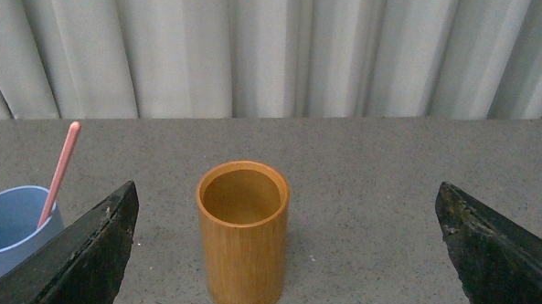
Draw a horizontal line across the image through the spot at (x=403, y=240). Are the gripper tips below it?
No.
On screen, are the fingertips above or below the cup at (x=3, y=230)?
The fingertips appear above the cup at (x=3, y=230) in the shot.
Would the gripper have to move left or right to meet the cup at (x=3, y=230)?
For the cup at (x=3, y=230), it's left.
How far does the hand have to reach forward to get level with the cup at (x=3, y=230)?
16.6 centimeters in the pointing direction.
